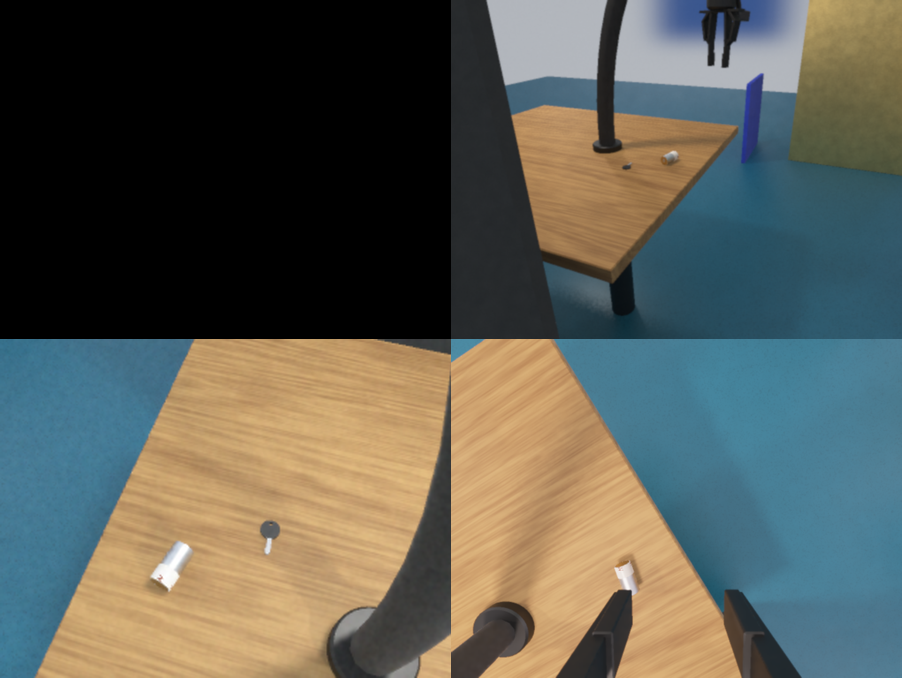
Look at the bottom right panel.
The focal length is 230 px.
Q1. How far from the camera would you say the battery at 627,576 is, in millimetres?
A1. 352 mm

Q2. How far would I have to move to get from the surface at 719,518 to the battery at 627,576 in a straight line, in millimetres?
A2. 744 mm

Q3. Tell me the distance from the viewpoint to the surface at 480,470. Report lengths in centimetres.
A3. 35.2 cm

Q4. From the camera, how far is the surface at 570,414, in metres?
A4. 0.343 m

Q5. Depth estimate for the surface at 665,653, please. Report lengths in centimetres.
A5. 39.8 cm

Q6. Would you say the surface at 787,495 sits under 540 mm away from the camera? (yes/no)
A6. no

